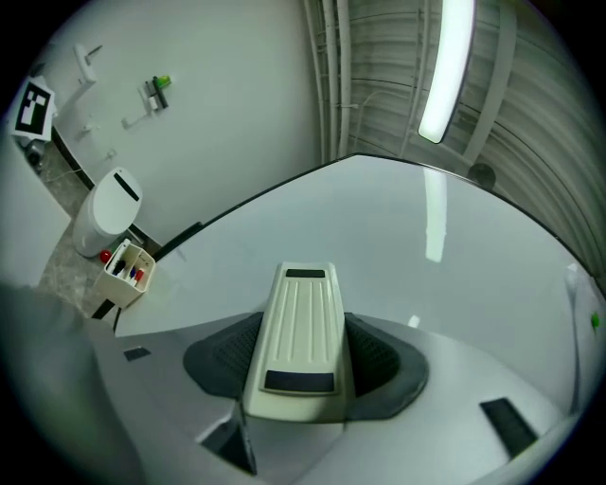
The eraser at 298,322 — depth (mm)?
80 millimetres
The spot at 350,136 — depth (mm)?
1507 millimetres
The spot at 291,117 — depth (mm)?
1413 millimetres
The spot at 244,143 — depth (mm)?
1356 millimetres
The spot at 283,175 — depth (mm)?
1935 millimetres
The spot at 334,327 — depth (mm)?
78 millimetres
